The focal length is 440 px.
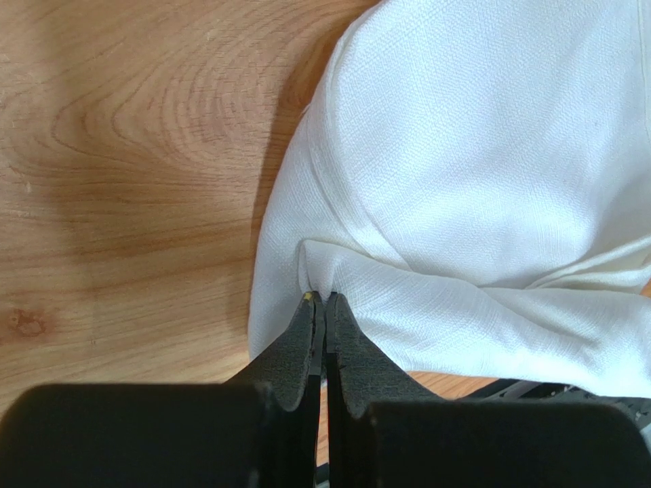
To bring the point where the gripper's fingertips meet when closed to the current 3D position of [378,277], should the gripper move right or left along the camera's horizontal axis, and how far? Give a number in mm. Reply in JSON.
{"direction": "right", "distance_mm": 19}

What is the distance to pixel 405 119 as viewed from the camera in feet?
0.51

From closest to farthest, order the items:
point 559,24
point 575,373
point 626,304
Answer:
1. point 559,24
2. point 575,373
3. point 626,304

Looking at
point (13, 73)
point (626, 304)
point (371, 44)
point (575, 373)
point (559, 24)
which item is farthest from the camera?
point (626, 304)

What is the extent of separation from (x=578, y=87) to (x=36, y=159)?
204 mm

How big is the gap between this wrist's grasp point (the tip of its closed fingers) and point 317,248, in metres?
0.02

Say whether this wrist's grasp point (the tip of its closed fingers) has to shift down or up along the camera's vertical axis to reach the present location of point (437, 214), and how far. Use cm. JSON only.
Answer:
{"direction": "up", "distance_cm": 3.2}

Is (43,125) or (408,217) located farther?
(408,217)

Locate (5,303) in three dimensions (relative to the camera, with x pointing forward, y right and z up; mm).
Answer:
(117, -86, -16)

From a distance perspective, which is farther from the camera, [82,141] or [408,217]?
[408,217]

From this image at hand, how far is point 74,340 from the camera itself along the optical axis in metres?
0.13

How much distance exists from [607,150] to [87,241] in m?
0.23

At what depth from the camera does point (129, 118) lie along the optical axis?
0.12 meters

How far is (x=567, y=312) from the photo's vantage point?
207mm

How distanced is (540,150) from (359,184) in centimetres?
9.3

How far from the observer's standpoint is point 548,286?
225mm

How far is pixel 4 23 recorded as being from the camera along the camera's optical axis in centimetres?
9.6

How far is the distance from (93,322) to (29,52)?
74 millimetres

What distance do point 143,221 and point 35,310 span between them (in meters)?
0.04

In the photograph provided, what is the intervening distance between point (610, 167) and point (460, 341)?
0.420 feet

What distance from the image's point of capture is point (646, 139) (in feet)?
0.74

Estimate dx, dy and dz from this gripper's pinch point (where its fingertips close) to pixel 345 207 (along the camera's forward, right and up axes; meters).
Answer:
(0.006, 0.007, 0.033)

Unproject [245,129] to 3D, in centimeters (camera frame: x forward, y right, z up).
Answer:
(13.0, -2.4, 3.4)

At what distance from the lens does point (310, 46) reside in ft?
0.42

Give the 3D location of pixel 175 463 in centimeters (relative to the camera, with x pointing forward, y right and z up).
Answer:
(3.0, -1.0, -1.5)

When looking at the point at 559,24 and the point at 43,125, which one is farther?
the point at 559,24

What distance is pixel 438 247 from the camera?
0.608 ft
